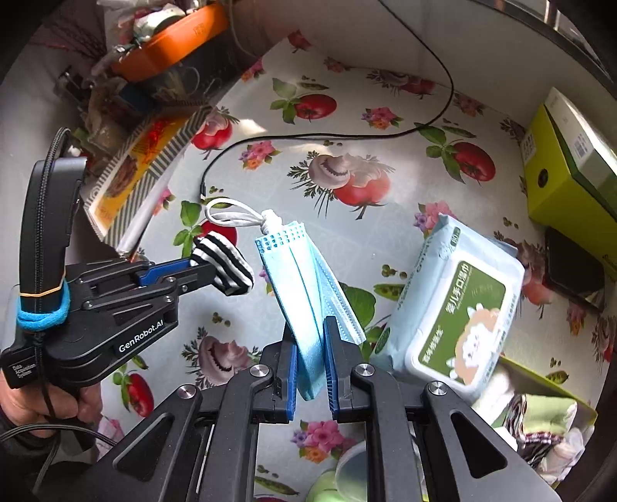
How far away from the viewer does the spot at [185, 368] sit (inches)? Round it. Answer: 9 inches.
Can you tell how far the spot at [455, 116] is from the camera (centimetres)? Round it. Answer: 26 centimetres.
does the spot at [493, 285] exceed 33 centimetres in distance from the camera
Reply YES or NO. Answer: NO.
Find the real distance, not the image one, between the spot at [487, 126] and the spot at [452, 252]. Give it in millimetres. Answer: 284 millimetres.
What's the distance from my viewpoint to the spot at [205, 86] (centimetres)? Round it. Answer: 37 centimetres.
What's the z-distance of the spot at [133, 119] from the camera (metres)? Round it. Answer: 0.42 metres.
